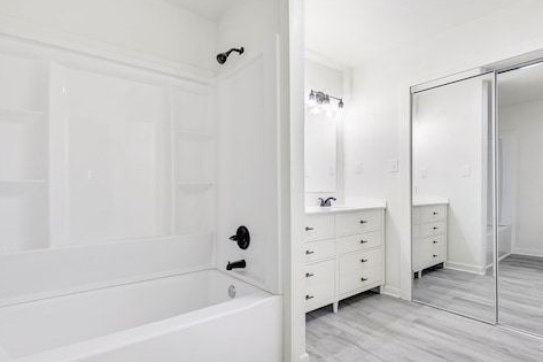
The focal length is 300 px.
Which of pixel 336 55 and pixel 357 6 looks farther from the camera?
pixel 336 55

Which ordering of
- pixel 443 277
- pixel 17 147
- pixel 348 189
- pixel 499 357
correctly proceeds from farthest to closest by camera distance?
pixel 348 189, pixel 443 277, pixel 499 357, pixel 17 147

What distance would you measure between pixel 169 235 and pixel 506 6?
2.94 m

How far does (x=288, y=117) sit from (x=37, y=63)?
1.41 m

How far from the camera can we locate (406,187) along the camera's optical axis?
2.80 meters

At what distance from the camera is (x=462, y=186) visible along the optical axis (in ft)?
8.54

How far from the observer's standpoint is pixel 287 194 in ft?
5.46

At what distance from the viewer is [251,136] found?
187 cm

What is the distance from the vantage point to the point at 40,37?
60.8 inches

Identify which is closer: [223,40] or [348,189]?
[223,40]

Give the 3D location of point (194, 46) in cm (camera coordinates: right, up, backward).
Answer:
(-58, 99, -219)

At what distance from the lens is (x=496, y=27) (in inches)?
93.5

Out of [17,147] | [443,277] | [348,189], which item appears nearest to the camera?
[17,147]

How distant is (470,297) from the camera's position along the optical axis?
257 cm

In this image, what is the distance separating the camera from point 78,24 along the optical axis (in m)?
1.71

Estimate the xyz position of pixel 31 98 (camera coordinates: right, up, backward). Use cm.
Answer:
(-131, 45, -155)

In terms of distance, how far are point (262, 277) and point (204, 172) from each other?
884 millimetres

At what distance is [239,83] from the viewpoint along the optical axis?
2.00 m

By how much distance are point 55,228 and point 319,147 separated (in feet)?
7.67

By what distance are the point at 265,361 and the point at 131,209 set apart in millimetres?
1206

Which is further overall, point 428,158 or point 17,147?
point 428,158

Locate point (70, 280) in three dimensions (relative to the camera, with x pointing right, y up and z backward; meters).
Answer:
(-1.15, -0.57, -1.62)

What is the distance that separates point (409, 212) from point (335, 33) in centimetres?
171
